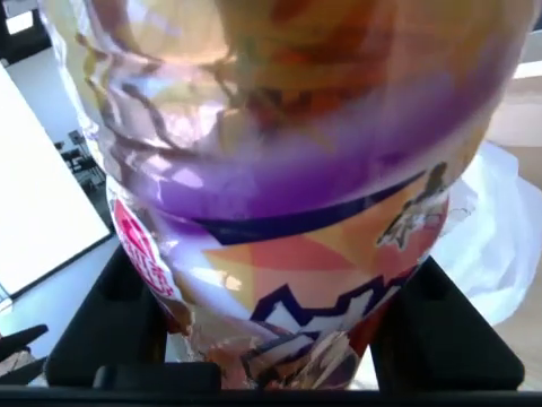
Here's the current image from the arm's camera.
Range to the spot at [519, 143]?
64.5cm

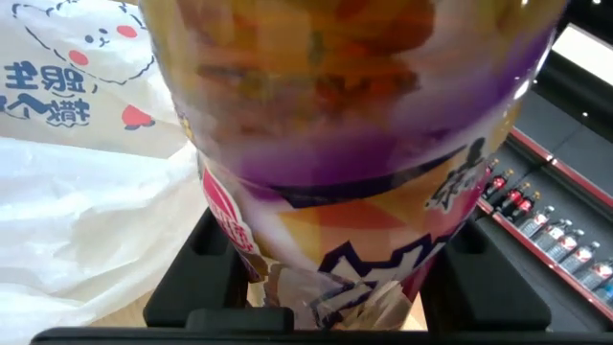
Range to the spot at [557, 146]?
237.7cm

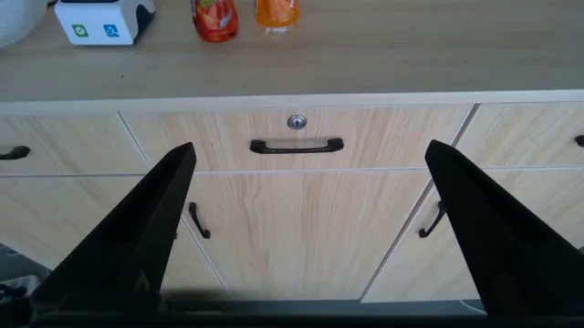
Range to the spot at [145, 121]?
34.9cm

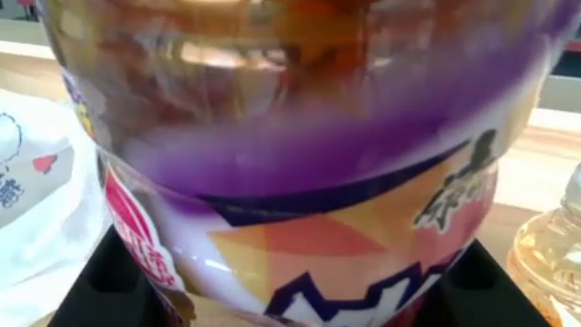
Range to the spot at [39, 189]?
53.1cm

